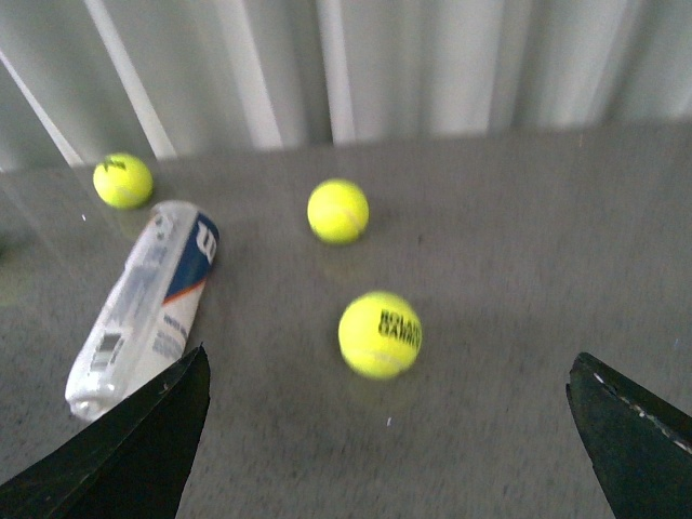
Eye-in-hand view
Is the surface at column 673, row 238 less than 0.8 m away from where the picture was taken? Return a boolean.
True
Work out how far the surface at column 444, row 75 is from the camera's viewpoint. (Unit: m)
0.592 m.
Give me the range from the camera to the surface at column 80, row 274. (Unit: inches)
19.6 in.
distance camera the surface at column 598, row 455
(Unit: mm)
89 mm.
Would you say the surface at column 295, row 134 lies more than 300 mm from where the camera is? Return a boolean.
True
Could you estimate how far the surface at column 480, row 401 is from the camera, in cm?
33.7 cm.
